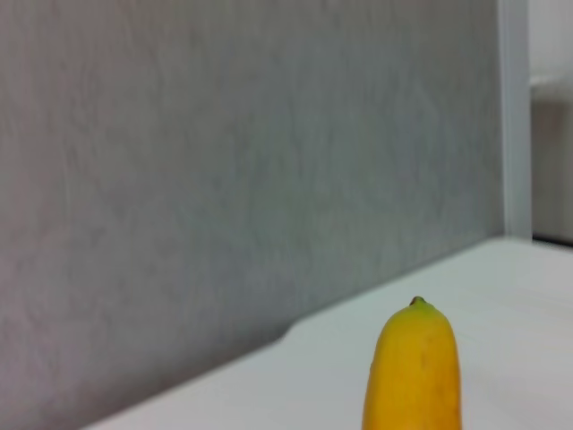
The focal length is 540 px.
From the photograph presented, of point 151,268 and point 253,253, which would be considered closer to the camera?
point 151,268

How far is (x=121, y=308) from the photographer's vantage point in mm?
529

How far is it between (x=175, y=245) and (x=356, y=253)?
24.5 centimetres

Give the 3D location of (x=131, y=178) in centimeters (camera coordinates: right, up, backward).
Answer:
(-14.0, 3.6, -51.4)

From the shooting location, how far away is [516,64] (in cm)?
77.9

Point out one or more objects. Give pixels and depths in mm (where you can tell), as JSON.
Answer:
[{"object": "banana", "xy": [412, 366]}, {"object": "grey wall", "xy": [224, 162], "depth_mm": 566}]

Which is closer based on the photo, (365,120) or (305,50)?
(305,50)

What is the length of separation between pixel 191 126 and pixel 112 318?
0.201 meters

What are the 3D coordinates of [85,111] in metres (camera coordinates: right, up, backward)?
(-0.171, 0.093, -0.482)

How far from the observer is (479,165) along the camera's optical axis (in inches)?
31.11

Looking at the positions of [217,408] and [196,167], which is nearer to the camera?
[217,408]

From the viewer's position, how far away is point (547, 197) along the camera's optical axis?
134.3cm

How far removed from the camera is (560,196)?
1.316m

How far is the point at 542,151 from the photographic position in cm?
129.1

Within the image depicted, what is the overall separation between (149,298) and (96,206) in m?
0.108

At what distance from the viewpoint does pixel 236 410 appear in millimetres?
498

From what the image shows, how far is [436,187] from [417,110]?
112 millimetres

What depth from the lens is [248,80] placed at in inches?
22.25
